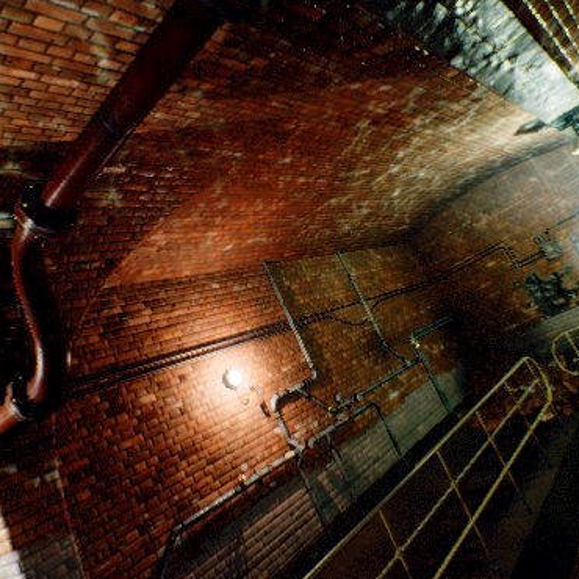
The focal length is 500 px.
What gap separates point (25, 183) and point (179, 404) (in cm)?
316

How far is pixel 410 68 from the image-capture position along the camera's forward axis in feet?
14.0

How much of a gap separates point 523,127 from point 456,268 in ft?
15.8

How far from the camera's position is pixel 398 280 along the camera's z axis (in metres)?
11.3

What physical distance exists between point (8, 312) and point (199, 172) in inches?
82.7

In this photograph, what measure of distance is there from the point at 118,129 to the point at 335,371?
20.4 feet

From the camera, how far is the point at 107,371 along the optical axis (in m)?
5.57

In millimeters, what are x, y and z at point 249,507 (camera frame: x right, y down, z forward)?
(-460, 2543, 6067)

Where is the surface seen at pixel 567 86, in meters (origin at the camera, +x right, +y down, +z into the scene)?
(3.41, -2.50, 5.93)

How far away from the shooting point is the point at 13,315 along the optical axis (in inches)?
171

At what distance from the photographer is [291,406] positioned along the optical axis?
7.27 metres

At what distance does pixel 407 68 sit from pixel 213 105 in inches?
68.4

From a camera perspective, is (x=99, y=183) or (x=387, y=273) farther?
(x=387, y=273)

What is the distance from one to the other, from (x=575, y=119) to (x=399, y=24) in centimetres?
584

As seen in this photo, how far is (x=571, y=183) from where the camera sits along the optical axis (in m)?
10.2

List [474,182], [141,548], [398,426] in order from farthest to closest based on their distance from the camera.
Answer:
[474,182]
[398,426]
[141,548]

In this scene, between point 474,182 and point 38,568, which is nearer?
point 38,568

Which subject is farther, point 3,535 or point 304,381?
point 304,381

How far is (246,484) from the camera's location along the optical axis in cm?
605

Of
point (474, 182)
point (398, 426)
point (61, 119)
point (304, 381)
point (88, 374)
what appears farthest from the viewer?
point (474, 182)

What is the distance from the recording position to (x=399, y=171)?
781 cm

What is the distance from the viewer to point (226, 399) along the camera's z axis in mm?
6515

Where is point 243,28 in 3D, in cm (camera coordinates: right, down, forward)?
(-29, -164, 305)
